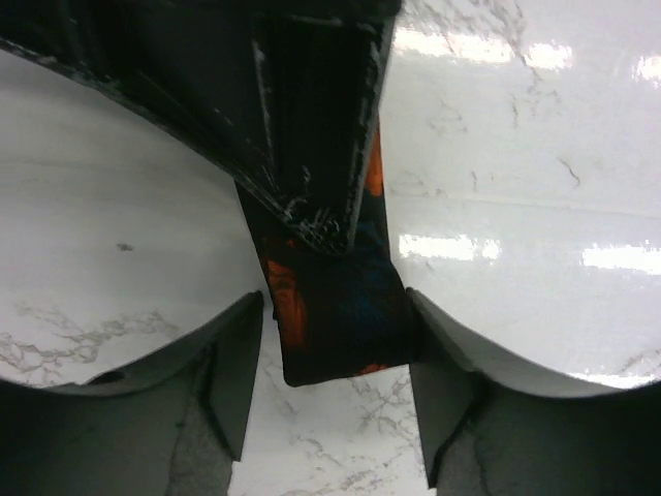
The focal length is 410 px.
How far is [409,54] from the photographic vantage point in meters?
0.131

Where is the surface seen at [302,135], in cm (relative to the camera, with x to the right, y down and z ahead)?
(-0.8, -2.7, 9.7)

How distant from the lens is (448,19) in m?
0.128

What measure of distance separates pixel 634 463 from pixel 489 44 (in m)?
0.129

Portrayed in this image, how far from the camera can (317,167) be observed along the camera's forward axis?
4.13 inches

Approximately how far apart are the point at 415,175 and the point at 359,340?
6.1cm

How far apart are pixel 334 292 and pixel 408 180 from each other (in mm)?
49

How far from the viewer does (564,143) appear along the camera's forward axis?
5.63 inches

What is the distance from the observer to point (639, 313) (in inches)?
6.58

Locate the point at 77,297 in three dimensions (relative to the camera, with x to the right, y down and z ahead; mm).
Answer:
(-96, 17, 149)

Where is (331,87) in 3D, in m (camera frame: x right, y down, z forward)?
(-0.001, -0.034, 0.084)

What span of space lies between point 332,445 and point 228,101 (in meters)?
0.148

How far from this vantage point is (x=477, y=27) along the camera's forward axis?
12.9 centimetres

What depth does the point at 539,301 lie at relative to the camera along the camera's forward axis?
16.2cm

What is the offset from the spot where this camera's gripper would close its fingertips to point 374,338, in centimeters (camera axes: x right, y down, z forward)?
(1.3, 0.8, -2.5)

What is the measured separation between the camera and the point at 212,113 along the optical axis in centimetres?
9.8

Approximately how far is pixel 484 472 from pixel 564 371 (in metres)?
0.126

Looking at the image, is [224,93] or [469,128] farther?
[469,128]

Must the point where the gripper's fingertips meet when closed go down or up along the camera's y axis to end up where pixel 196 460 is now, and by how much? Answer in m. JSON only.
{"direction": "down", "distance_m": 0.024}

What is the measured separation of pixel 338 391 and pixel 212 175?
0.099 m

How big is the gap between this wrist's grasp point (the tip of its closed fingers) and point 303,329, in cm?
2.6

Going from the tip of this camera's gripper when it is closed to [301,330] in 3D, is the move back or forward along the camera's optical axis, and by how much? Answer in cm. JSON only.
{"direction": "back", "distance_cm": 2.4}

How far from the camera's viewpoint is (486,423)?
6.7 cm

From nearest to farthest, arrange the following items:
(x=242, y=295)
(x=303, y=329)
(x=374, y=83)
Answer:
(x=374, y=83), (x=303, y=329), (x=242, y=295)

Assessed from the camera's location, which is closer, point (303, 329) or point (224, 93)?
point (224, 93)

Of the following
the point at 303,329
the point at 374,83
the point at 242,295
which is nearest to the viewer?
the point at 374,83

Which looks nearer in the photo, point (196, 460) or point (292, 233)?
point (196, 460)
